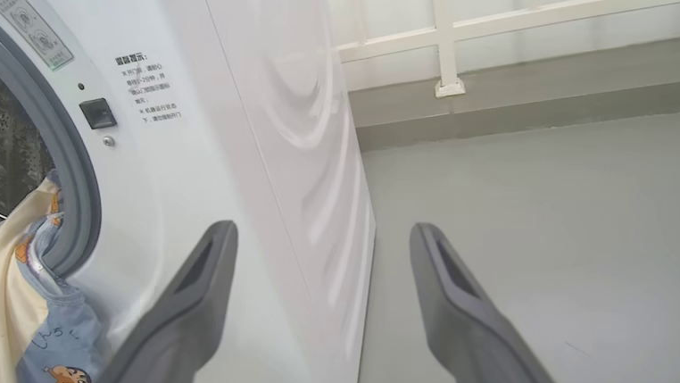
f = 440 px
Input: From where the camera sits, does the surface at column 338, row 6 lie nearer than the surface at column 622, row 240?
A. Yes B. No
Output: B.
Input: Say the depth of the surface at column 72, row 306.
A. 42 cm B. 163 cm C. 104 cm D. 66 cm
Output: A.
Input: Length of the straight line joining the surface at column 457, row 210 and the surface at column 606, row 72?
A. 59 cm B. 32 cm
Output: A.
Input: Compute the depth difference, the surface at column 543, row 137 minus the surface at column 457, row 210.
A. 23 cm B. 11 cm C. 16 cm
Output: C.
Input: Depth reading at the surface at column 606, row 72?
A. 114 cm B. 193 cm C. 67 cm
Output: A.
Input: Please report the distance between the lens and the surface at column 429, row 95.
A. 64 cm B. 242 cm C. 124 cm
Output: C.
